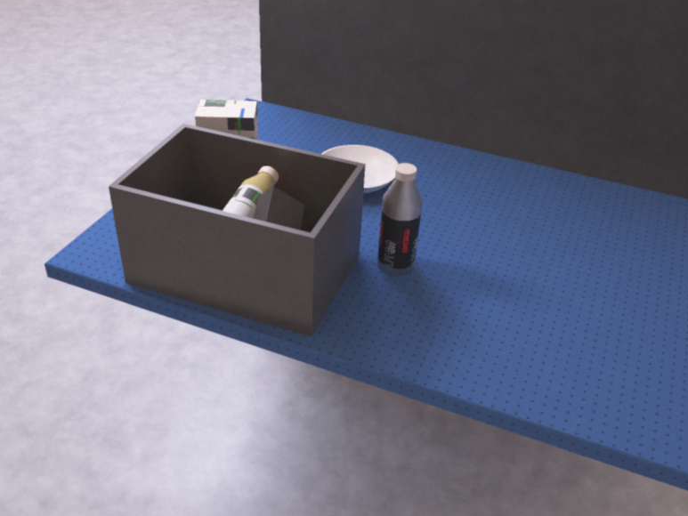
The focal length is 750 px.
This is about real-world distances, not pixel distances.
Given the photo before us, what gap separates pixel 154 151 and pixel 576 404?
681mm

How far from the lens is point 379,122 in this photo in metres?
1.633

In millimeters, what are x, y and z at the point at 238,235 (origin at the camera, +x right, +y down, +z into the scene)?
(-139, -30, 978)

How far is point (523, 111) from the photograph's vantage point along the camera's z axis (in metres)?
1.492

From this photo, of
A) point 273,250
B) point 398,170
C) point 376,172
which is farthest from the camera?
point 376,172

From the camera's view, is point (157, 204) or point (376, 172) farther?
point (376, 172)

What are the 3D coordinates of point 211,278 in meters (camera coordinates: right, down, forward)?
(-0.185, 0.029, 1.043)

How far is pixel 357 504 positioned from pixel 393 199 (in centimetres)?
85.6

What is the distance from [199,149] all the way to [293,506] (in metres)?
0.869

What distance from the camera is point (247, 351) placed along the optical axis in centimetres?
201.9

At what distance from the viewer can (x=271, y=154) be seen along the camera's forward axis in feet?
3.688

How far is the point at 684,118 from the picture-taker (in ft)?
4.527

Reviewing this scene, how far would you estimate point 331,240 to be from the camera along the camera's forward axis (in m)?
1.013

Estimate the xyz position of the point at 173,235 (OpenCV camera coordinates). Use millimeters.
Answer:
(-233, -31, 1020)

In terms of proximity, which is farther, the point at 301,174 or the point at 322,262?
the point at 301,174

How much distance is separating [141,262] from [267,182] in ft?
0.700

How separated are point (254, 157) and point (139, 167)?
0.176 metres

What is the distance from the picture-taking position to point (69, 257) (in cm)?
115.6

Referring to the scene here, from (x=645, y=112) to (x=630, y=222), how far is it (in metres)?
0.244

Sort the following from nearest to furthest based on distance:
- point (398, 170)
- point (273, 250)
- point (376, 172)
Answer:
point (273, 250), point (398, 170), point (376, 172)

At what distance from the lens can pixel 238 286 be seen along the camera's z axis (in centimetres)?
103.2

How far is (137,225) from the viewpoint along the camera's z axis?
1034mm
